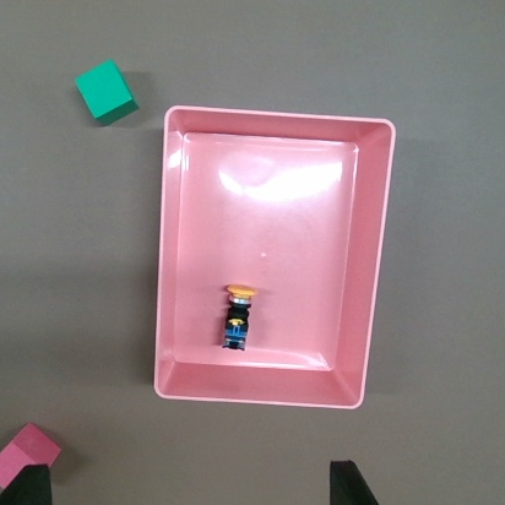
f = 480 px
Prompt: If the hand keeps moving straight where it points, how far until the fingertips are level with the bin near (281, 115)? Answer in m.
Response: 0.354 metres

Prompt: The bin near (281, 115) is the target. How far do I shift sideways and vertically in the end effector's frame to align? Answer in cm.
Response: right by 7.5 centimetres; up by 20.8 centimetres

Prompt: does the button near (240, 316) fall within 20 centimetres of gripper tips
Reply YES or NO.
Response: NO

